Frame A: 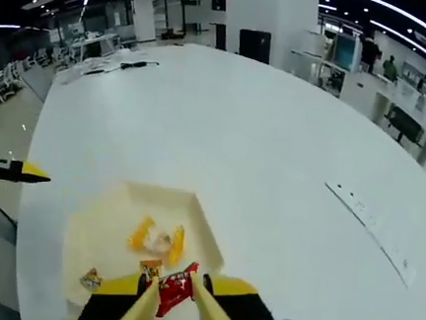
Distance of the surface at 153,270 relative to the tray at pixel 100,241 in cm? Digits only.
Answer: 9.5
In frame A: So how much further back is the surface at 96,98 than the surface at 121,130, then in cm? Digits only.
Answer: 16.7
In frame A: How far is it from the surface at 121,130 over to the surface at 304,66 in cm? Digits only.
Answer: 295.4
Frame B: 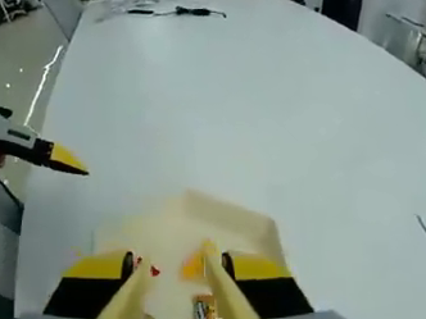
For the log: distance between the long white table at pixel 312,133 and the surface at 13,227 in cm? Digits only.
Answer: 52.1
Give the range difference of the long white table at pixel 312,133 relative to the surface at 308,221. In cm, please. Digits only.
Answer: 13.2
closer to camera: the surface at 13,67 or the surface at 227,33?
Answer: surface at 227,33
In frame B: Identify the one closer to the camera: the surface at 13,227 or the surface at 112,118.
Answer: surface at 13,227
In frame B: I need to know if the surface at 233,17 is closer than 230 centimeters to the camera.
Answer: yes
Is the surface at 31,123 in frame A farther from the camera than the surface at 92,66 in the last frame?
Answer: yes
